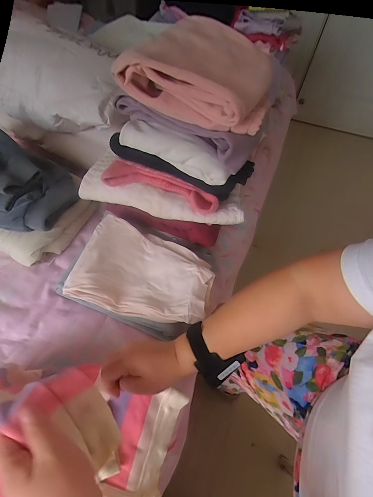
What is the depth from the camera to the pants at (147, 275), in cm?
47.3
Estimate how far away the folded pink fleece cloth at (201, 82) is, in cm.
37.8
